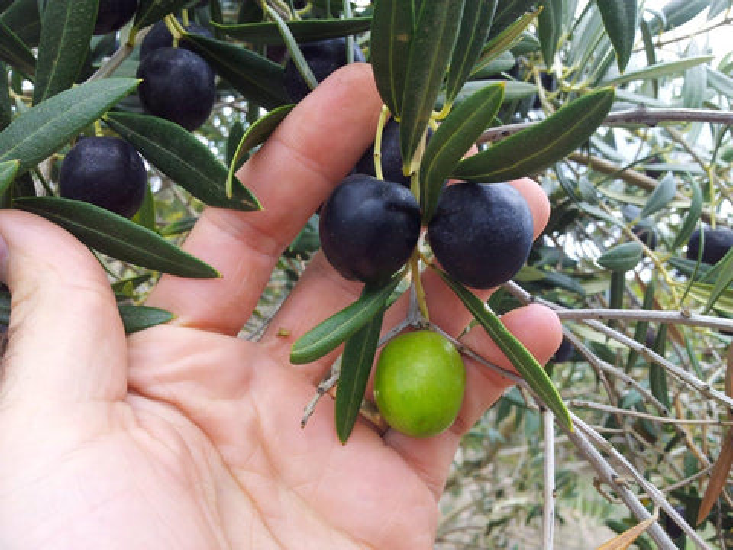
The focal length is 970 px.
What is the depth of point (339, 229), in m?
0.182
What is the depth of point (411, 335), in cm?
20.5
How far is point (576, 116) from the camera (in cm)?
16.4
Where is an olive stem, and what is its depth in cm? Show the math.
Pixel: (379, 142)
Endpoints: (377, 177), (384, 106)
Apparent size = sqrt((384 - 377)**2 + (177 - 106)**2) = 71 px
True size ~ 1.5 cm
Distance = focal length * true size / apparent size = 970 * 1.5 / 71 = 20.5 cm
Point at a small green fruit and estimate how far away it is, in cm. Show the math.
Pixel: (419, 384)
Endpoints: (419, 436), (420, 330)
Apparent size = sqrt((420 - 419)**2 + (436 - 330)**2) = 106 px
True size ~ 2.2 cm
Distance = focal length * true size / apparent size = 970 * 2.2 / 106 = 20.1 cm
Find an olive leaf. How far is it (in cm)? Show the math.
Pixel: (116, 236)
Endpoints: (16, 199), (219, 275)
Apparent size = sqrt((219 - 16)**2 + (275 - 199)**2) = 217 px
True size ~ 4.3 cm
Distance = focal length * true size / apparent size = 970 * 4.3 / 217 = 19.2 cm
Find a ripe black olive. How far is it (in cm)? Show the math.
Pixel: (368, 228)
Endpoints: (355, 278), (382, 181)
Apparent size = sqrt((382 - 355)**2 + (278 - 181)**2) = 101 px
True size ~ 1.9 cm
Distance = focal length * true size / apparent size = 970 * 1.9 / 101 = 18.2 cm
